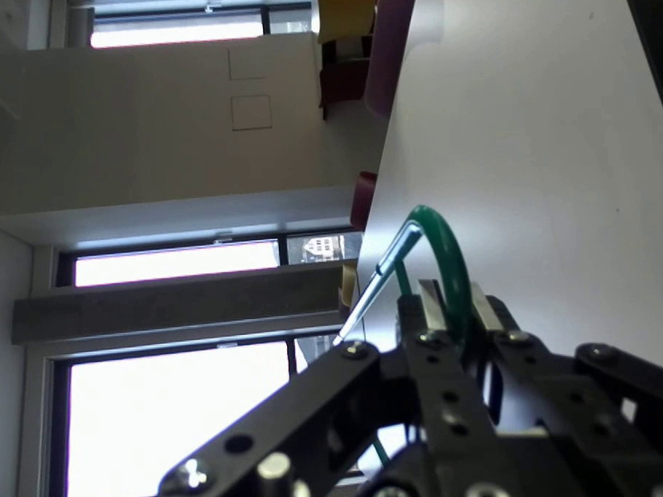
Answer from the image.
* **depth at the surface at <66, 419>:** 3.50 meters.
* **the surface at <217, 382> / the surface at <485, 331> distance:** 3.69 meters.
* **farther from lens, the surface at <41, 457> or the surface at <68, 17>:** The surface at <68, 17>.
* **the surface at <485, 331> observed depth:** 0.13 meters.
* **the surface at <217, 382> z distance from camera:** 3.60 meters.
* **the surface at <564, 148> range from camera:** 0.28 meters.
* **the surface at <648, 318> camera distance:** 0.22 meters.
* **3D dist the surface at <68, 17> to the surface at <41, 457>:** 3.44 meters.
